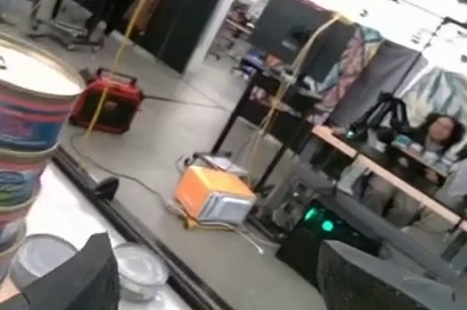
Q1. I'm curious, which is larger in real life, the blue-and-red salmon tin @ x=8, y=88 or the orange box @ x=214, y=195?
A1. The orange box.

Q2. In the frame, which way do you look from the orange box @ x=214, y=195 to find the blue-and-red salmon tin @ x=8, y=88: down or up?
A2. Up.

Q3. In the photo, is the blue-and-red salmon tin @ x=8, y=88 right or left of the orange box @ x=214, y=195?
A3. Left.

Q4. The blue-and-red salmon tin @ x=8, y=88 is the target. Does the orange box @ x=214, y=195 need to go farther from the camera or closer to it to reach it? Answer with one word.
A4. Closer.

